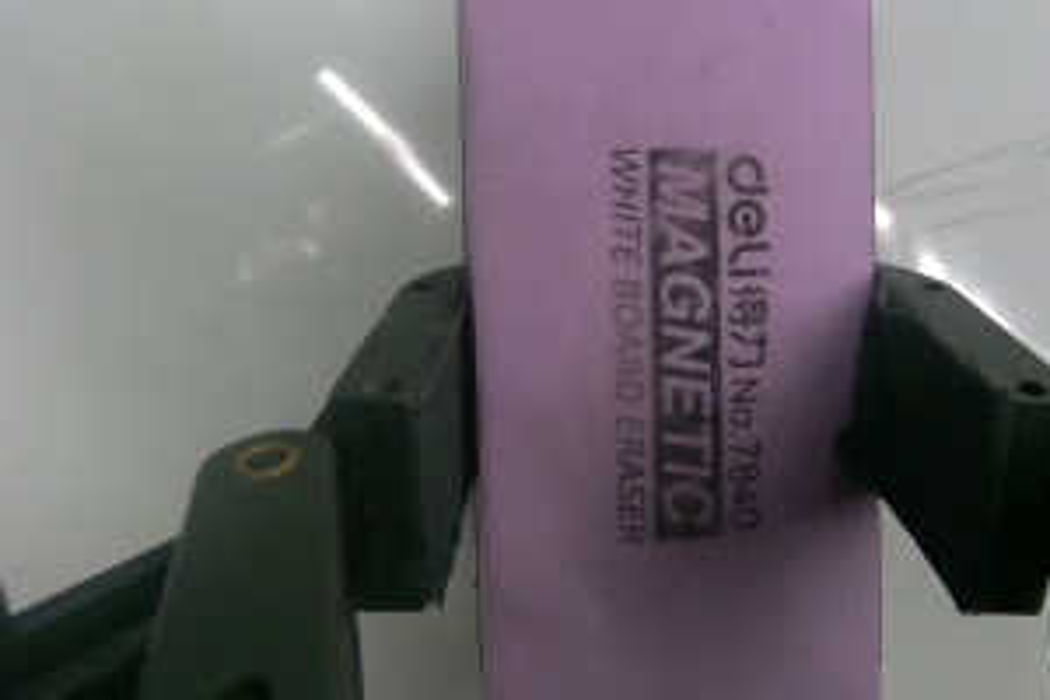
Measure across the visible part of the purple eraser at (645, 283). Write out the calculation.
True size ~ 4.7 cm
Edge pixels: (475, 287), (870, 280)
Size in the image = sqrt((870 - 475)**2 + (287 - 280)**2) = 395 px
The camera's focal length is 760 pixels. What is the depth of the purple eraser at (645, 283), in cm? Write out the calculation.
Distance = focal length * true size / size in the image = 760 * 4.7 / 395 = 9.0 cm
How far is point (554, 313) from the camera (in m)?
0.087
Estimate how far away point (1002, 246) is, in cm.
21.2
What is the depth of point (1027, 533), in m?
0.071
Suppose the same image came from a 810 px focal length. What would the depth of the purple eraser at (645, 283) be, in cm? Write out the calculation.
Distance = focal length * true size / size in the image = 810 * 4.7 / 395 = 9.6 cm
